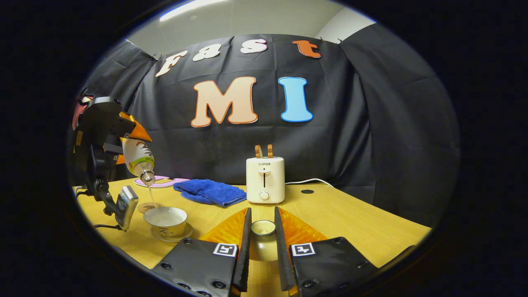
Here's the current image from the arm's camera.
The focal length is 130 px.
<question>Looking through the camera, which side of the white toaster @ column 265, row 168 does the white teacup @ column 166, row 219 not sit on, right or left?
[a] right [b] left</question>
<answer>a</answer>
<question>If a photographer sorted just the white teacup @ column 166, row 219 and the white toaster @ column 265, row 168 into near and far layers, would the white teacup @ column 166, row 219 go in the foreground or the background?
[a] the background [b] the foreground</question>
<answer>b</answer>
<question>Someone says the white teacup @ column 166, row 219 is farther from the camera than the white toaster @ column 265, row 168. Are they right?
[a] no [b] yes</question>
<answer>a</answer>
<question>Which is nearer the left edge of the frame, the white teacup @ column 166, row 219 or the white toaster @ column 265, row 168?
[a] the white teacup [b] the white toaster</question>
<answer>a</answer>
